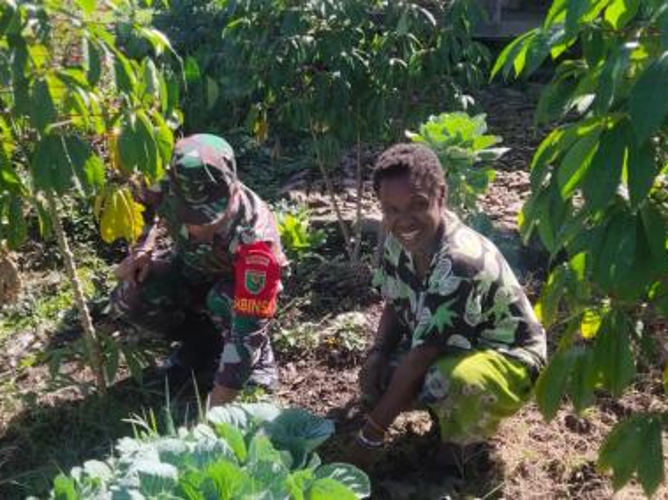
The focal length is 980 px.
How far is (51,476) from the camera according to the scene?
9.46ft

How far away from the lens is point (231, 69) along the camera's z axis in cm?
455

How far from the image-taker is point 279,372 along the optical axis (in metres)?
3.53

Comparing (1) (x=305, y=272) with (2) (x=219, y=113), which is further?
(2) (x=219, y=113)

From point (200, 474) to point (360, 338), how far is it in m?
1.65

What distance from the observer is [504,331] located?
2.80 metres

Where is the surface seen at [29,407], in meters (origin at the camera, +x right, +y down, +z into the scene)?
(-1.02, 0.53, 3.27)

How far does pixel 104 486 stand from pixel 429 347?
3.13ft

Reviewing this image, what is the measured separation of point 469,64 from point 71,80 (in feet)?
6.92

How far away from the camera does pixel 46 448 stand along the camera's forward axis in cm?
311

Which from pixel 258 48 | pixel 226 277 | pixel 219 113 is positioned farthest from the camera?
pixel 219 113

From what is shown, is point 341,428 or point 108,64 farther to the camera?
point 341,428

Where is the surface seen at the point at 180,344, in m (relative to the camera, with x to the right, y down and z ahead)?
(-0.57, 0.35, 3.63)

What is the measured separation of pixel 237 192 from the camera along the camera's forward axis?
3.11 m

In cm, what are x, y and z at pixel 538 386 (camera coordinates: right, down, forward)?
(43, 29, 205)

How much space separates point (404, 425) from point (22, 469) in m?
1.20

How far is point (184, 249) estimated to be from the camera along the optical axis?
3.29 meters

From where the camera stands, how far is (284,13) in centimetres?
394

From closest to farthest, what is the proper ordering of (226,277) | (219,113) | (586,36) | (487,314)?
(586,36), (487,314), (226,277), (219,113)

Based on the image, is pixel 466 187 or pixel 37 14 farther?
pixel 466 187

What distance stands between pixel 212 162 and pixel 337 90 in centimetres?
118

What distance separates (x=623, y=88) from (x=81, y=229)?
3.67 metres

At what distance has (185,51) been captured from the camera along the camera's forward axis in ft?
19.5
